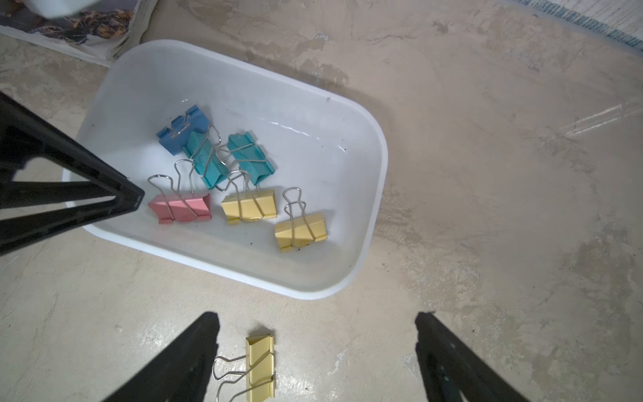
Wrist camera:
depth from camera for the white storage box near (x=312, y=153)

It's roughly 26.1 centimetres from the lens.

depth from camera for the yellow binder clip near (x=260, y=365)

It's roughly 21.4 centimetres from the lens.

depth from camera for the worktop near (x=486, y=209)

It's roughly 27.2 centimetres from the lens.

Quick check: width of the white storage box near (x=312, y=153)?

About 16.5 centimetres.

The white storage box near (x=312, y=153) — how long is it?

Around 25.0 centimetres, longest side.

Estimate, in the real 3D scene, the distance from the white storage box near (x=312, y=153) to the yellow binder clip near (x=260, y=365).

~20.7 centimetres

